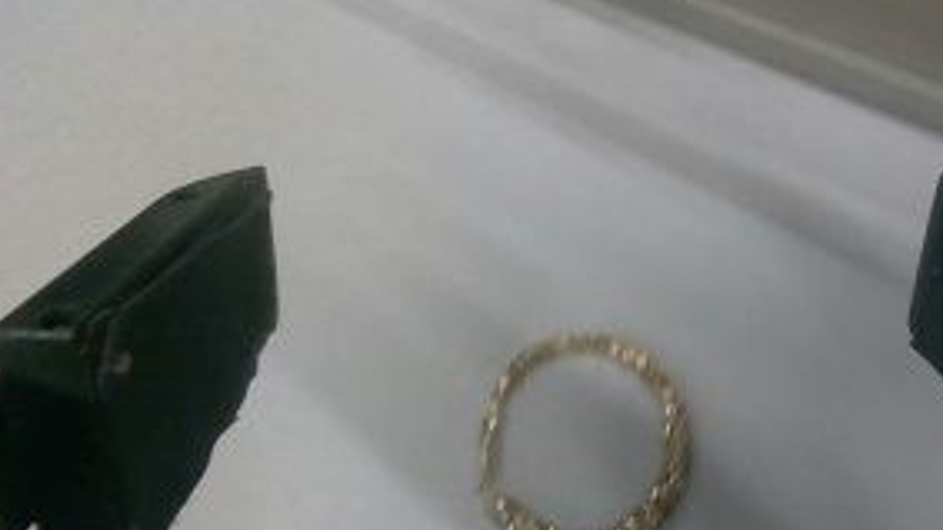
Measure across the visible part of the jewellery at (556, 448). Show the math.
Real span: about 4.2 cm
Opposite edges: (481, 448), (688, 448)
Span in pixels = 688 - 481 = 207 px
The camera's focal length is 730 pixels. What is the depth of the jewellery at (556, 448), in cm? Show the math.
Distance from the camera = focal length * real span / span in pixels = 730 * 4.2 / 207 = 14.8 cm
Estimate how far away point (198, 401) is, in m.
0.074
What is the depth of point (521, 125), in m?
0.192
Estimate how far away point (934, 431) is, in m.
0.137
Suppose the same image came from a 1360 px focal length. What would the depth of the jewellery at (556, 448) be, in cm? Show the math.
Distance from the camera = focal length * real span / span in pixels = 1360 * 4.2 / 207 = 27.6 cm
